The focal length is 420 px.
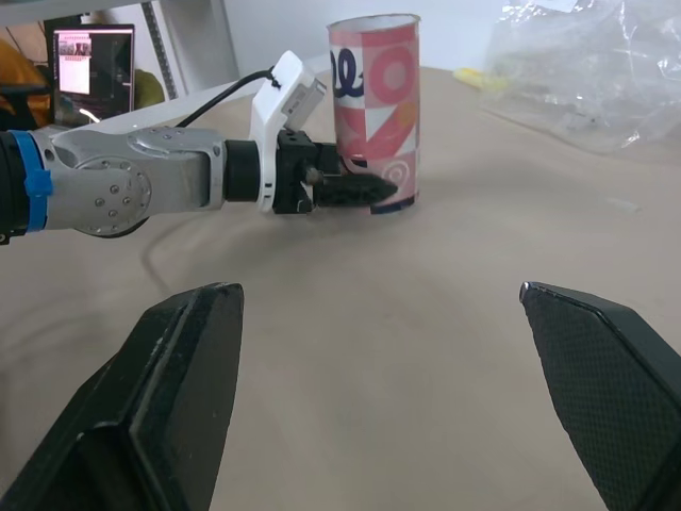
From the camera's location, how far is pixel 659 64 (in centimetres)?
41.7

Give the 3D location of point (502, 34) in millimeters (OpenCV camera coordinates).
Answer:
(222, -308, 569)

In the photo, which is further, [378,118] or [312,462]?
[378,118]

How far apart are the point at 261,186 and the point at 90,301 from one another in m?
0.146

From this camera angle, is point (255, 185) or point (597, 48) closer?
point (255, 185)

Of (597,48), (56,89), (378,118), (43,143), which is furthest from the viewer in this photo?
(56,89)

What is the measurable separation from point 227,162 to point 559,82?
0.409 meters

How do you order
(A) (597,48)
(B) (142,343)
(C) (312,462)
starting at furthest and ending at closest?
(A) (597,48) > (C) (312,462) > (B) (142,343)

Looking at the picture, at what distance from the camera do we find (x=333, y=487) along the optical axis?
17.5 centimetres

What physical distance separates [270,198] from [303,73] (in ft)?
0.308

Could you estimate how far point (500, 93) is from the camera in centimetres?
55.0

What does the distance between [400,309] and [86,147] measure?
0.221 m

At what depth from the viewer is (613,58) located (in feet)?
1.472

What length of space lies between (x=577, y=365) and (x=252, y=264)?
260 millimetres

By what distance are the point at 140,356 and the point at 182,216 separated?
1.116ft

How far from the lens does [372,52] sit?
0.982 feet

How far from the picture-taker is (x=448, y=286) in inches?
10.88

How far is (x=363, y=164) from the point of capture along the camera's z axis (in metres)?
0.347

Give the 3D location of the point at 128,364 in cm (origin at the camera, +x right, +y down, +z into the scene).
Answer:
(-3.1, 1.6, 6.1)

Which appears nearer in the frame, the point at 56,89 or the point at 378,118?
the point at 378,118

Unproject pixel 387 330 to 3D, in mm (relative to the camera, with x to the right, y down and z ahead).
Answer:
(27, 43, 248)

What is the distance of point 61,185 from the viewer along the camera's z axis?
24.6 centimetres

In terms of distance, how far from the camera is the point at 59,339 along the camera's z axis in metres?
0.265
